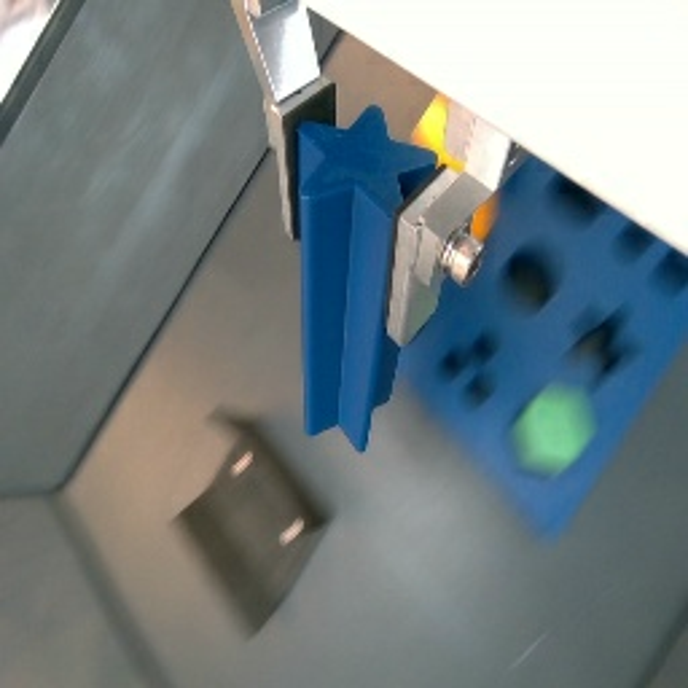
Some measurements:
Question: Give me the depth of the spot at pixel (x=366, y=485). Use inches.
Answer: 16.1in

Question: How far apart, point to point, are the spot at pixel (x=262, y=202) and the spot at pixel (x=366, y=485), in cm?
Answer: 27.0cm

